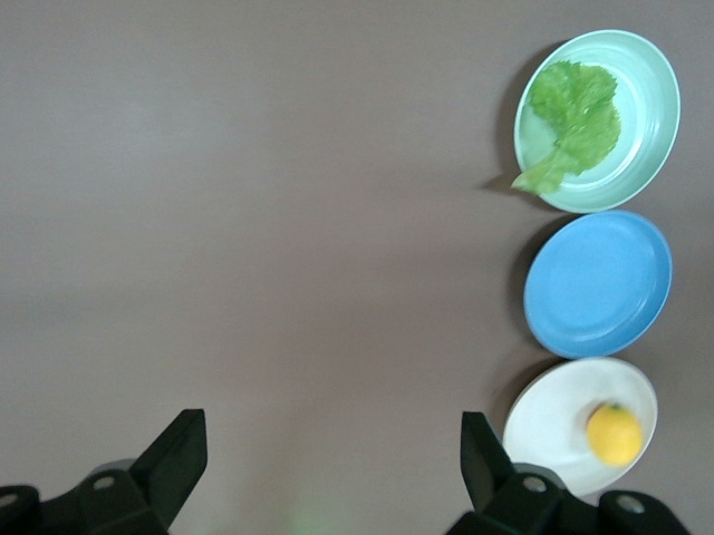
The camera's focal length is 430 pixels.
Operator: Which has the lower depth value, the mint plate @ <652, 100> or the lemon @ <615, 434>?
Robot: the mint plate
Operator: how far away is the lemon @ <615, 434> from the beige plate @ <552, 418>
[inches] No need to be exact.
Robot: about 3 in
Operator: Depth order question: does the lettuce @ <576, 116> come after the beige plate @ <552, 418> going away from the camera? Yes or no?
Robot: no
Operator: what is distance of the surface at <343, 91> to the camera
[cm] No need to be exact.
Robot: about 48 cm
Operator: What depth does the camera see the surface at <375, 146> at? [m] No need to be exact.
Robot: about 0.50 m
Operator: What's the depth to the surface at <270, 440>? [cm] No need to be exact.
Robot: about 59 cm
